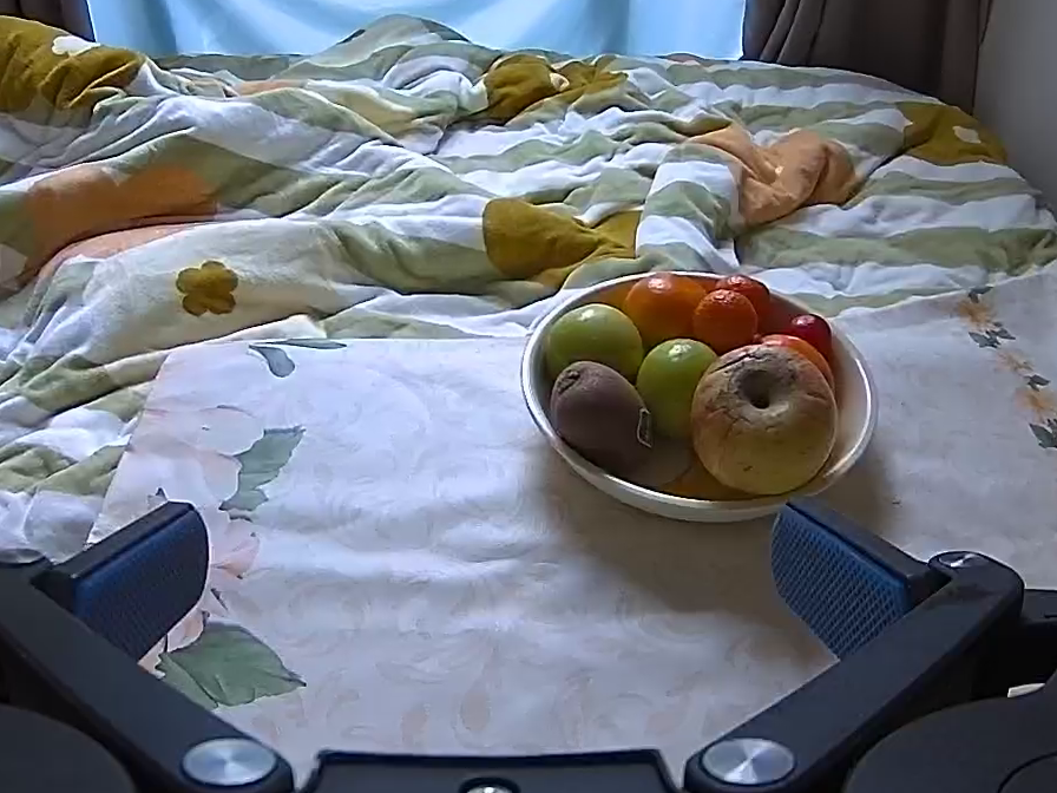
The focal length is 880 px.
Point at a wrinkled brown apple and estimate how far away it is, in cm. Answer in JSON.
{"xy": [760, 402], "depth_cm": 39.7}
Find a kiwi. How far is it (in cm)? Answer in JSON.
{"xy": [603, 419], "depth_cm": 42.5}
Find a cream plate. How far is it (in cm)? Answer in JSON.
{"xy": [858, 408], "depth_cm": 45.6}
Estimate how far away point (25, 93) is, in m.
1.068
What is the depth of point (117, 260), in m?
0.900
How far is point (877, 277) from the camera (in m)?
0.929
